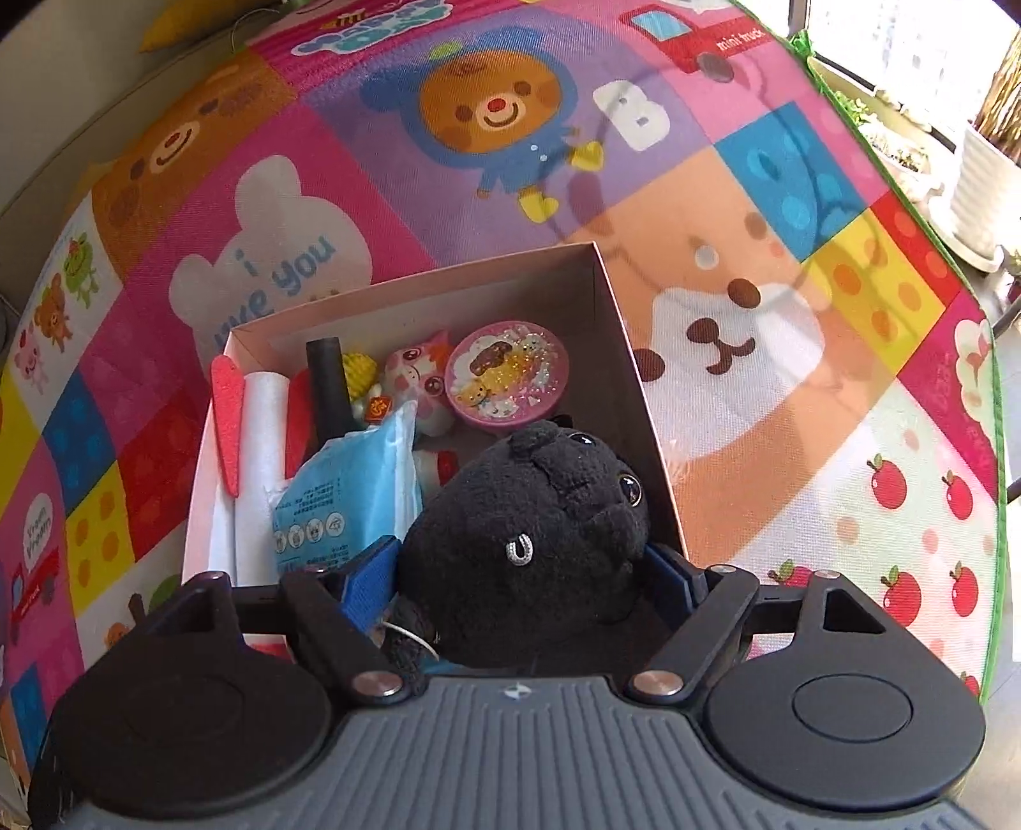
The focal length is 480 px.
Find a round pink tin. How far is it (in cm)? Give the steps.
Location: (506, 379)
Opposite edges: (445, 394), (567, 356)
Span in the image = sqrt((567 - 445)**2 + (394 - 356)**2) = 128 px
True span ~ 5.6 cm
Distance = focal length * true span / span in the image = 480 * 5.6 / 128 = 21.0 cm
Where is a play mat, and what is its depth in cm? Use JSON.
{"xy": [797, 318], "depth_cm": 25.2}
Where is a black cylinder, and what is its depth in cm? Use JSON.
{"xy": [328, 382], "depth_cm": 21.5}
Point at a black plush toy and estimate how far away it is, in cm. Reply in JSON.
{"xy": [536, 536], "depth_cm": 11.2}
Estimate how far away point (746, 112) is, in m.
0.246
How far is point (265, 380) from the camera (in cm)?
21.5
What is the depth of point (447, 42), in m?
0.238
